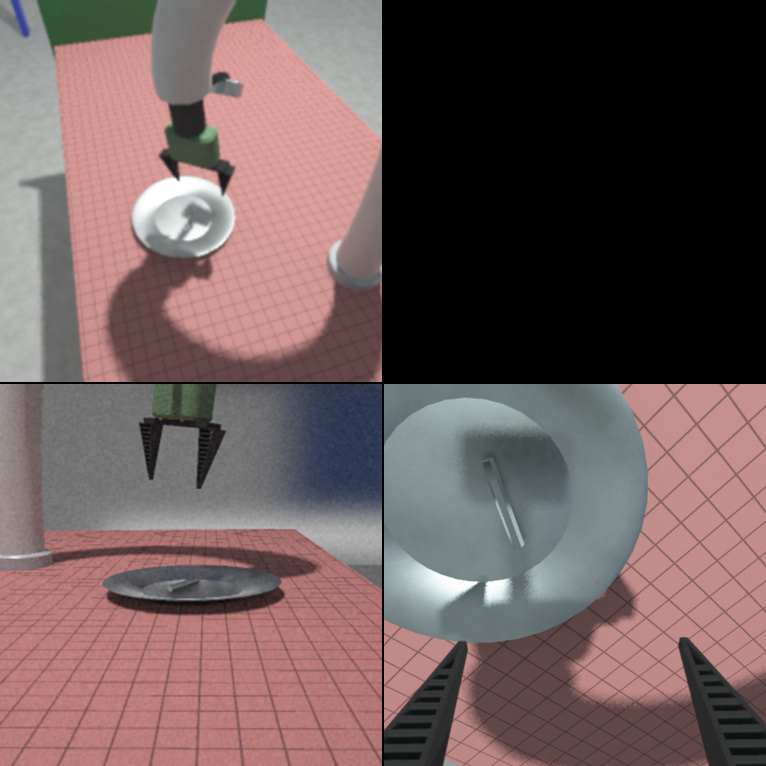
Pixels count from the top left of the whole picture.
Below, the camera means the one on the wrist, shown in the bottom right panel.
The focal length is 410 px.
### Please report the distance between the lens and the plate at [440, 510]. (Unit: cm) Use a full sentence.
From where the picture was taken, the plate at [440, 510] is about 22.9 centimetres away.

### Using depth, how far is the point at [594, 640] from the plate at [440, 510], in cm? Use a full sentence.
Measured in 3D, the distance from the point at [594, 640] to the plate at [440, 510] is 14.4 centimetres.

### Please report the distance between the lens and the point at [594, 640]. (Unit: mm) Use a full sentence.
The range from the camera to the point at [594, 640] is 302 millimetres.

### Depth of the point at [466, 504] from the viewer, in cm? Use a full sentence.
From where the picture was taken, the point at [466, 504] is about 23.0 centimetres away.

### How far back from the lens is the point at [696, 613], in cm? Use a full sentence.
The point at [696, 613] lies at roughly 30.2 centimetres from the camera.

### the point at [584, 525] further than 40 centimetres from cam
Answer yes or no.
No

